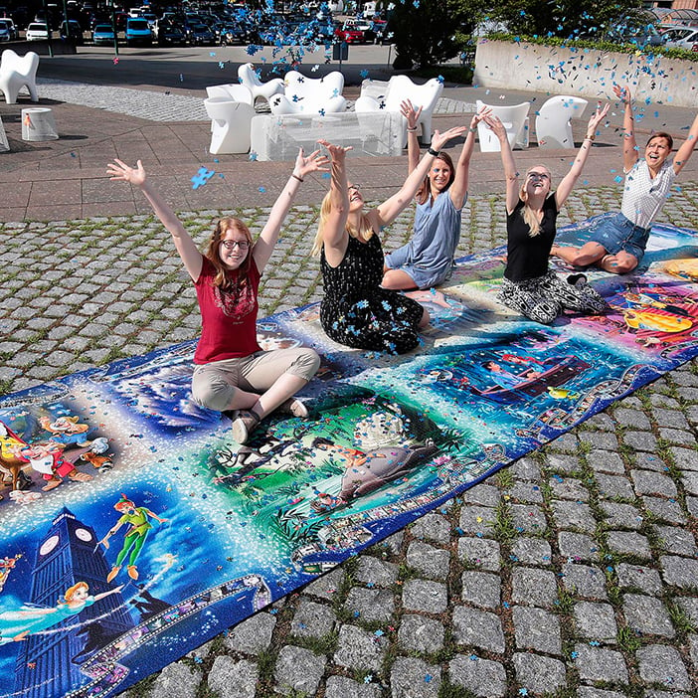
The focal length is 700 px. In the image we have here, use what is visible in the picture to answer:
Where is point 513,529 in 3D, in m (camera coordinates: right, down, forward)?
(0.82, 0.90, 3.50)

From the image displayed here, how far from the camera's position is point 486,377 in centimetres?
493

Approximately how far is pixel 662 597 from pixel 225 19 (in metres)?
25.8

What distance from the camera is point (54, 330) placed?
17.6ft

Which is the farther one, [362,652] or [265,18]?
[265,18]

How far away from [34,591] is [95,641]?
42cm

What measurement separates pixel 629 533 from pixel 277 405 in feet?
6.79

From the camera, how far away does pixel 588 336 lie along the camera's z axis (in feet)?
18.2

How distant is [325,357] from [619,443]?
6.79 feet

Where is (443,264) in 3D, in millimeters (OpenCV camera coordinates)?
(843, -746, 6227)

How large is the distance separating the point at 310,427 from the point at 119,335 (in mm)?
1951

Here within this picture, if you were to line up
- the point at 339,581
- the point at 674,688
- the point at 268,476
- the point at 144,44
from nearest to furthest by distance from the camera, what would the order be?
the point at 674,688
the point at 339,581
the point at 268,476
the point at 144,44

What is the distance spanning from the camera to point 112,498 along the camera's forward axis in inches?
141

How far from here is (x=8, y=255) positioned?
22.4 feet

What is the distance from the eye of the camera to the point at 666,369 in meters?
5.10

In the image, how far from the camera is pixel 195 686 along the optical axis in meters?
2.66

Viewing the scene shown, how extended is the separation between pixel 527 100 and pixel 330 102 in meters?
9.93

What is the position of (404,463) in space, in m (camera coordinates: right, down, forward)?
(0.31, 0.65, 3.96)

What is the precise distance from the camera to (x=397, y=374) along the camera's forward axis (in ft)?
16.0

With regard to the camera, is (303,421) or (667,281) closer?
(303,421)

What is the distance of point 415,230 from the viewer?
20.2 feet

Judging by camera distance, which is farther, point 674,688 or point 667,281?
point 667,281

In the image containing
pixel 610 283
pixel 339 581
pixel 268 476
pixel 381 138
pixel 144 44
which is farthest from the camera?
pixel 144 44
